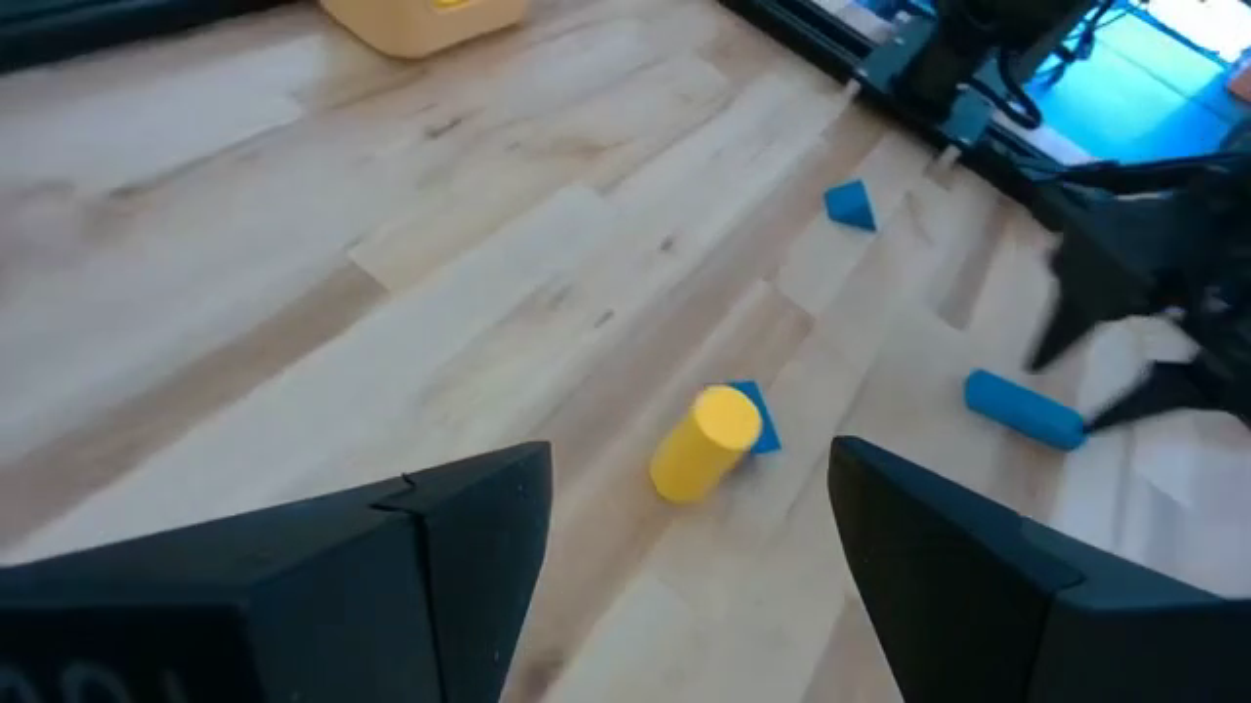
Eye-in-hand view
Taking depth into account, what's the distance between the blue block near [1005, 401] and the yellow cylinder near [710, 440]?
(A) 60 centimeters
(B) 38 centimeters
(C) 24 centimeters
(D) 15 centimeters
(C) 24 centimeters
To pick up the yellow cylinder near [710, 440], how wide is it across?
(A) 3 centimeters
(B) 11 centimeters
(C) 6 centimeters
(A) 3 centimeters
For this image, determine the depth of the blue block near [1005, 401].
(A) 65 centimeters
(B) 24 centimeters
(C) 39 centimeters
(C) 39 centimeters
